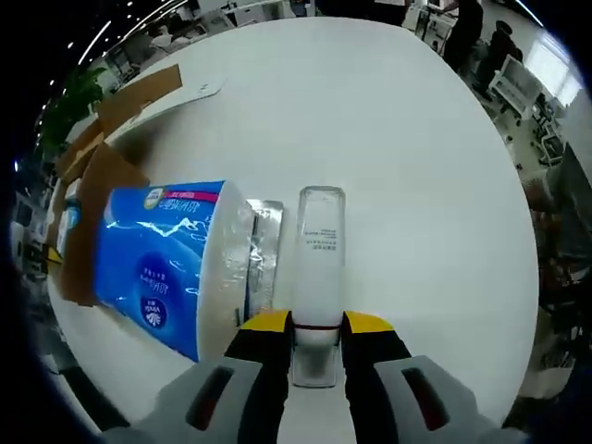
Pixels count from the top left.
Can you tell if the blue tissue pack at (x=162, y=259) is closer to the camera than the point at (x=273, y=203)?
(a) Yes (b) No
a
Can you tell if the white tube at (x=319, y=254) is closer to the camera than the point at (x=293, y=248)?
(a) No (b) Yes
b
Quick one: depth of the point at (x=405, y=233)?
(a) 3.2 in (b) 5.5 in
b
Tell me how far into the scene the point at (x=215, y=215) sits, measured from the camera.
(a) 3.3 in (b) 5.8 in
a
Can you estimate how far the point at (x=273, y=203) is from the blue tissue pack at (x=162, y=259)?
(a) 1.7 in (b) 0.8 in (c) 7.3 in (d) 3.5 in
d
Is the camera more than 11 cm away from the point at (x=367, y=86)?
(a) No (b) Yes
b
